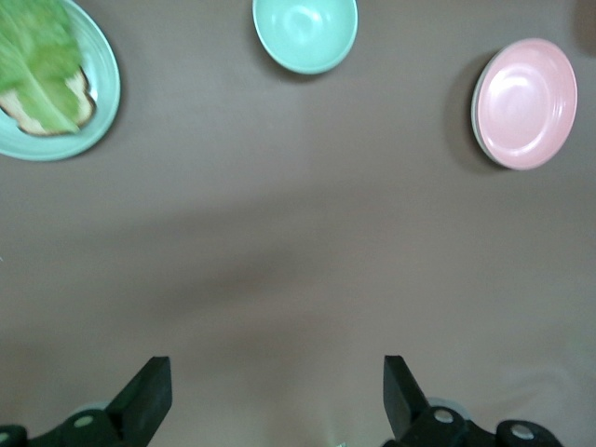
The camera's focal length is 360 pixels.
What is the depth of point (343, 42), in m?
0.477
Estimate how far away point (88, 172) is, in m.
0.481
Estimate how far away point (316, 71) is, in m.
0.469
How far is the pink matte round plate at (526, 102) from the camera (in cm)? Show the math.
True span ≈ 20.5 cm
Edge pixels: (523, 40), (523, 169)
Span in the image = 169 − 40 = 129 px
Depth = focal length × true span / span in the image = 360 × 20.5 / 129 = 57.2 cm
